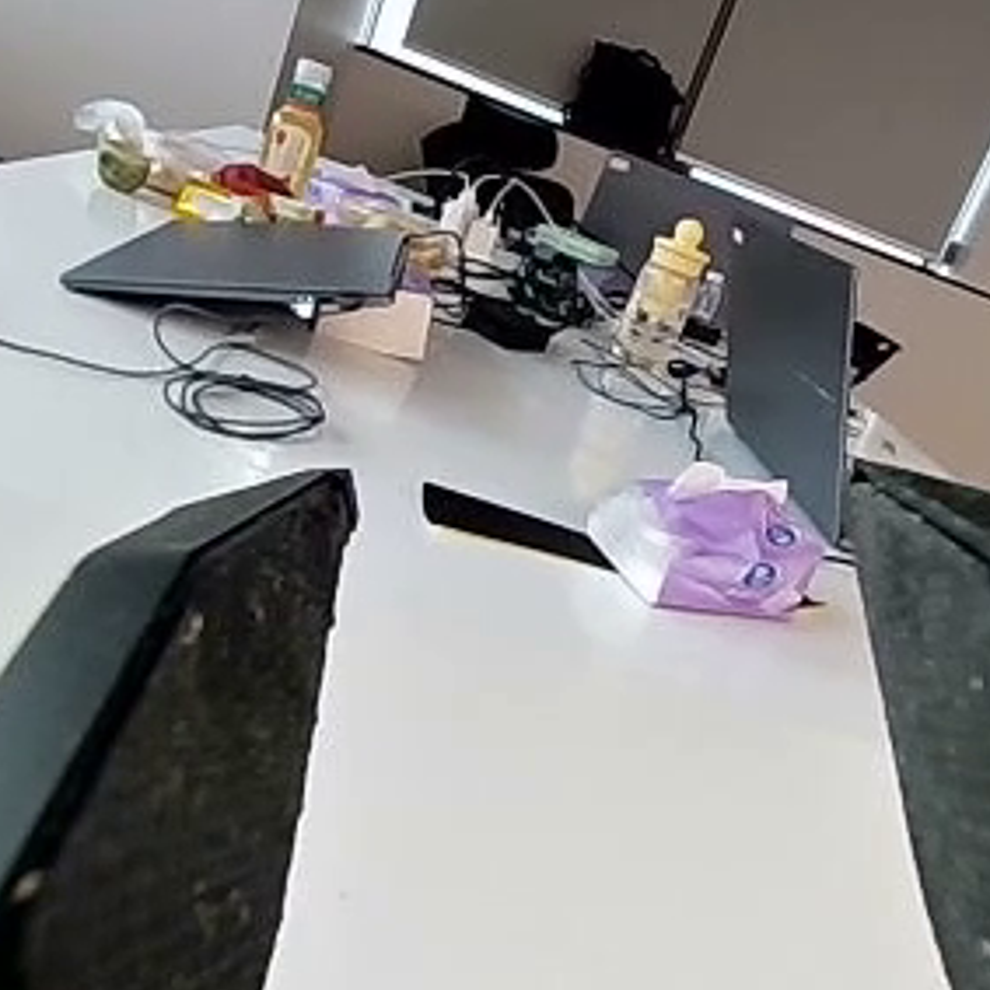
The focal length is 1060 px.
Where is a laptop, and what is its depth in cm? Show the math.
Location: (243, 267)
Edge pixels: (97, 258), (401, 276)
Span in pixels = √((401 − 97)² + (276 − 258)²) = 305 px
Real span ≈ 24.0 cm
Depth = focal length × real span ÷ span in pixels = 1060 × 24.0 ÷ 305 = 83.4 cm
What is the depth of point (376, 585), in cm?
52.4
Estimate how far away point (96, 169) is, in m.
1.20
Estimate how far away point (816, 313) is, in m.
0.91
